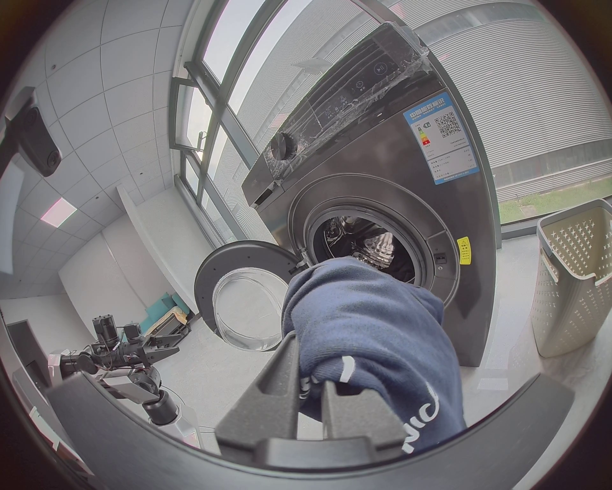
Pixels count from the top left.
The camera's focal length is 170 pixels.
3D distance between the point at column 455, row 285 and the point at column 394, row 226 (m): 0.170
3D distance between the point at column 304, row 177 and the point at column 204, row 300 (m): 0.526
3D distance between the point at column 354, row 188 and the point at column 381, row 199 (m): 0.053
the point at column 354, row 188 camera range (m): 0.288
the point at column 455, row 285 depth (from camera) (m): 0.246
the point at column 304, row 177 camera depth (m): 0.339
